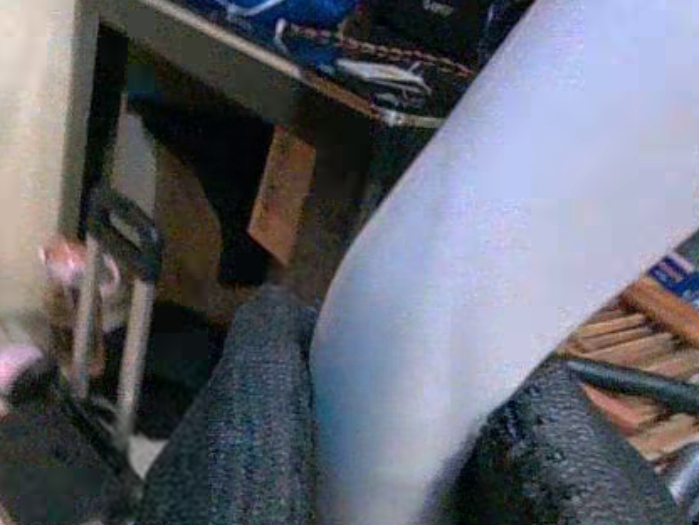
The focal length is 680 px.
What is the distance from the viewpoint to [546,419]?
6.7 cm

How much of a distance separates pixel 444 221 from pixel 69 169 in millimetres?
1194

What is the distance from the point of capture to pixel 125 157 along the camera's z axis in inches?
47.28

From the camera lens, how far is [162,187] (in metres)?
1.240

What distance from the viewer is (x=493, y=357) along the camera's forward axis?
0.066 meters

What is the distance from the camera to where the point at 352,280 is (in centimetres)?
7.0

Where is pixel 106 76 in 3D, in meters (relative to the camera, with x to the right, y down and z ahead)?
(-0.380, -0.290, 1.039)

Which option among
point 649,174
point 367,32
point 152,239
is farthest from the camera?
point 367,32

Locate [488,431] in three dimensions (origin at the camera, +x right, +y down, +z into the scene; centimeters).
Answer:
(1.4, 1.7, 7.0)

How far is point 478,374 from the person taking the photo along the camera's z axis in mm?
67

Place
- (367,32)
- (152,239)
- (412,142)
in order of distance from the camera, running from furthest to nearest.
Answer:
(367,32) > (152,239) > (412,142)

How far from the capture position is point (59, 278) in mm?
1012

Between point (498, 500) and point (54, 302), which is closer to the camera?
point (498, 500)

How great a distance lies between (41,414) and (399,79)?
0.704 metres

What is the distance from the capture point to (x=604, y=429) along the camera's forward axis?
0.067m

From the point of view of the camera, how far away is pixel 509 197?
62mm

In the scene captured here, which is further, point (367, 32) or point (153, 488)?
point (367, 32)

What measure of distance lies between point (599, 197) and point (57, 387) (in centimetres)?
106.3

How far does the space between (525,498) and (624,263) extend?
0.023m

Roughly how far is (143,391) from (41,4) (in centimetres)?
62.1

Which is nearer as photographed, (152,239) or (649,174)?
(649,174)

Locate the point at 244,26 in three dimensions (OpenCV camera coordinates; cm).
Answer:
(-12.3, -27.6, 78.6)
